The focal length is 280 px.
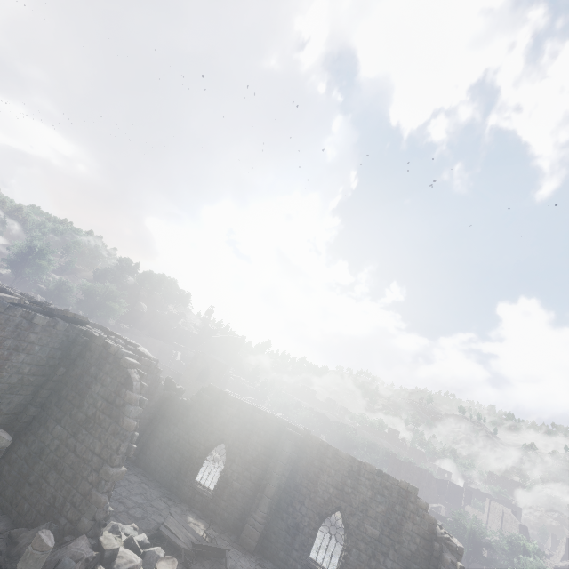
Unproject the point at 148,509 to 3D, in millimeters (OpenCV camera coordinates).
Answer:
(-7443, 12291, 15516)

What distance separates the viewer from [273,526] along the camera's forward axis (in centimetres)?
1691

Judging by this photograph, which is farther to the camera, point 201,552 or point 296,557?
point 296,557

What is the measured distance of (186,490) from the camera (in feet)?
60.9

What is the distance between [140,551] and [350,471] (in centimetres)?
1160

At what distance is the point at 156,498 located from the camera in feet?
55.9

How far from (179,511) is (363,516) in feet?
35.3

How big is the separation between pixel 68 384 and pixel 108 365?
202 centimetres

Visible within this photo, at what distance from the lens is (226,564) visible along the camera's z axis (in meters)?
13.5

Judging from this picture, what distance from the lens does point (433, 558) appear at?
1488 cm

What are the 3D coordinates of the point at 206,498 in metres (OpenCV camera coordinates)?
(-4.96, 13.65, 18.16)

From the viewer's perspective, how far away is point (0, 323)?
1066cm

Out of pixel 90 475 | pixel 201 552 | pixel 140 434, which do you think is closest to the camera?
pixel 90 475

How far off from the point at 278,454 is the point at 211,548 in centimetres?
579

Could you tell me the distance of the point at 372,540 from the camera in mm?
15789

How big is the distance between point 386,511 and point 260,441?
8.28 m

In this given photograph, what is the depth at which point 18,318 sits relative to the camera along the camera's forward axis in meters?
11.2

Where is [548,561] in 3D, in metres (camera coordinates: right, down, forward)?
(45.24, 47.36, 48.66)

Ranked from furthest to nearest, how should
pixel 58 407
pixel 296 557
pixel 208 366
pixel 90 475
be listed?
pixel 208 366 > pixel 296 557 > pixel 58 407 > pixel 90 475

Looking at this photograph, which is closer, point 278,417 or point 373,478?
point 373,478

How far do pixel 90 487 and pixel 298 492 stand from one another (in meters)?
11.7

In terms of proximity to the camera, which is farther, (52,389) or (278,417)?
(278,417)

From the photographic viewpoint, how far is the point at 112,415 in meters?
11.8
